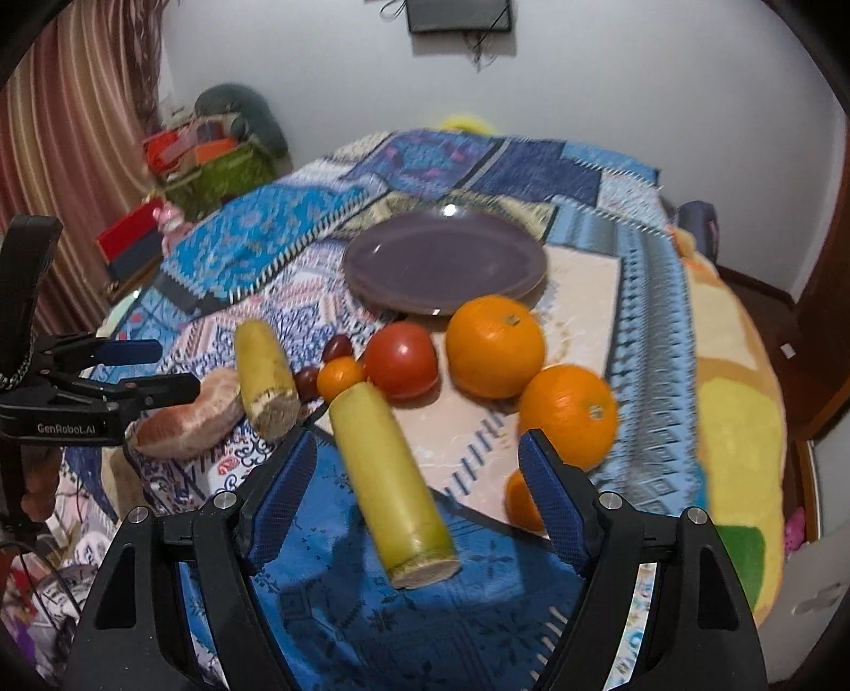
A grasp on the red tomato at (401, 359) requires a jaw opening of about 5 cm.
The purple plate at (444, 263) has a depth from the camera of 31 cm.
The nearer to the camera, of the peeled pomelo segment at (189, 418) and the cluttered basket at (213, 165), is the peeled pomelo segment.
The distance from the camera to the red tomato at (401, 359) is 19 cm.
